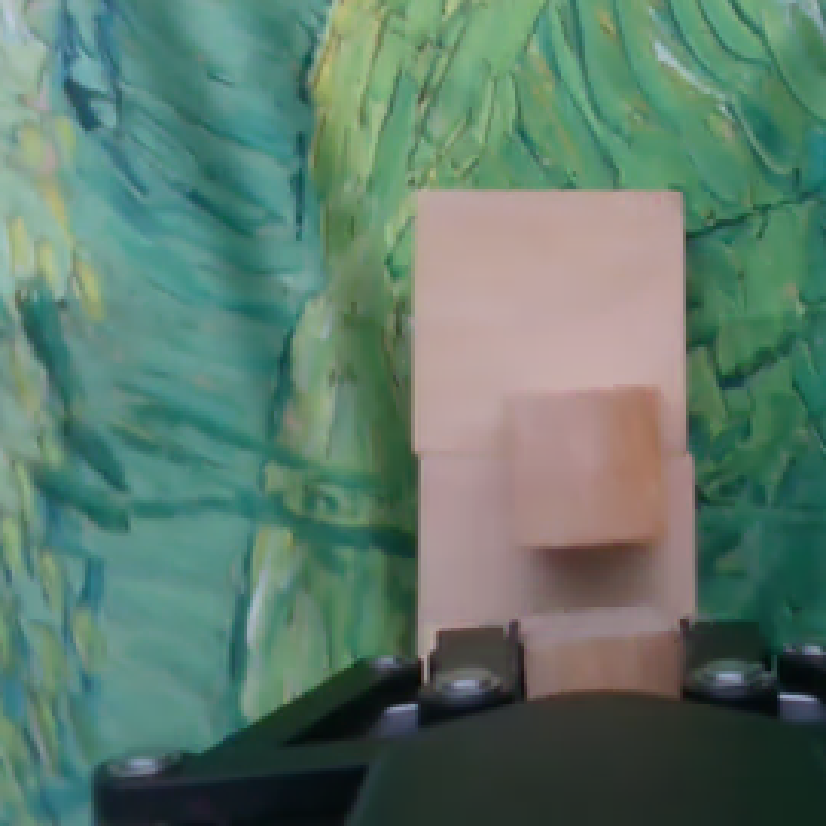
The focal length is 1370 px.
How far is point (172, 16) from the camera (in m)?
0.369
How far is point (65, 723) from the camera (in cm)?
35.5
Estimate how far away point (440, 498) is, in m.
0.303
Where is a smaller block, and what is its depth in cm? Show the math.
Position in the image: (583, 434)
Endpoints: (581, 392), (590, 544)
Size in the image = sqrt((590 - 581)**2 + (544 - 392)**2) = 152 px
Real size ~ 3.0 cm
Distance = focal length * real size / size in the image = 1370 * 3.0 / 152 = 27.0 cm
